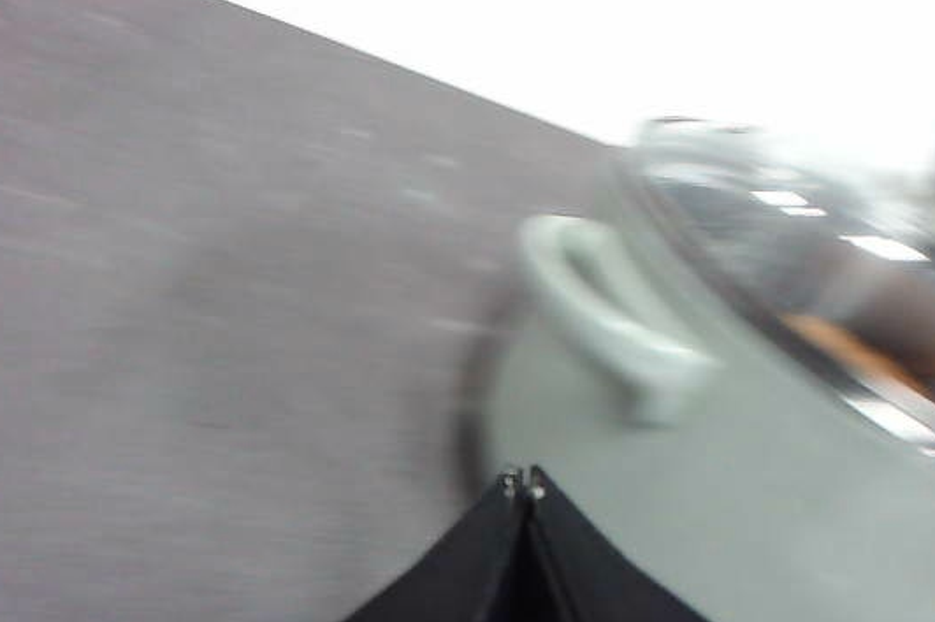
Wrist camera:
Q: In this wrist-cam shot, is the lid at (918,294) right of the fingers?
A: yes
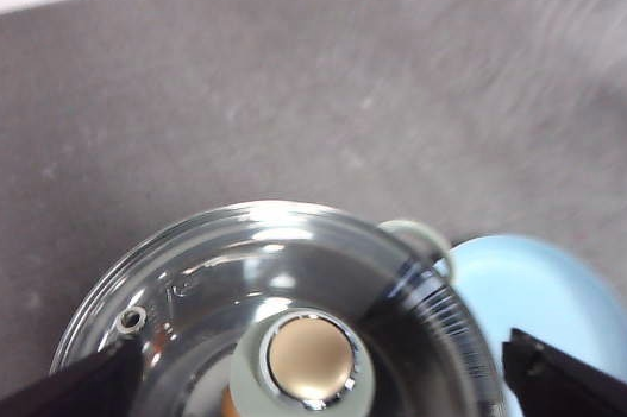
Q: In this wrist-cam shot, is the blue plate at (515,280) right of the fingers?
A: yes
